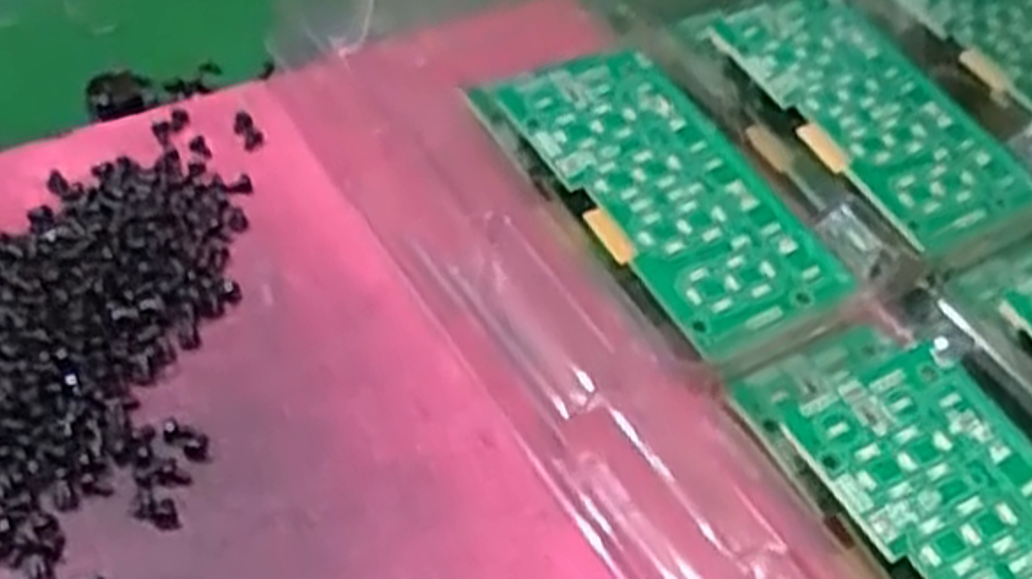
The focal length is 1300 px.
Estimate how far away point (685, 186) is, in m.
0.326
